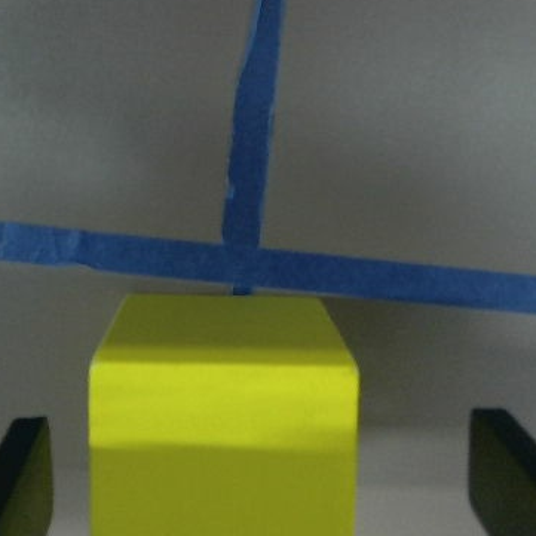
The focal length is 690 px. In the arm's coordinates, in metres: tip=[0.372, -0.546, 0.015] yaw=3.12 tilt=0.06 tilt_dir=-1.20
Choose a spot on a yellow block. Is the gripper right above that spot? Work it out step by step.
Yellow block: pixel (224, 409)
Where the gripper would land: (254, 429)
Offset right in the image ≈ -0.007 m
Offset up in the image ≈ 0.018 m
Image right, in the arm's axes = (cos(yaw), sin(yaw)) = (cos(3.12), sin(3.12)) = (-1.000, 0.022)
Image up, in the arm's axes = (-sin(yaw), cos(yaw)) = (-0.022, -1.000)
Move = offset right × image right + offset up × image up = -0.007 × (-1.000, 0.022) + 0.018 × (-0.022, -1.000) = (0.007, -0.018) m
Target = tip + move = (0.372, -0.546) + (0.007, -0.018) = (0.379, -0.564) m
Length of the move = √(0.007² + (-0.018)²) = 0.019 m
Lined up (within 0.02 m)? 0.019 < 0.02, so yes
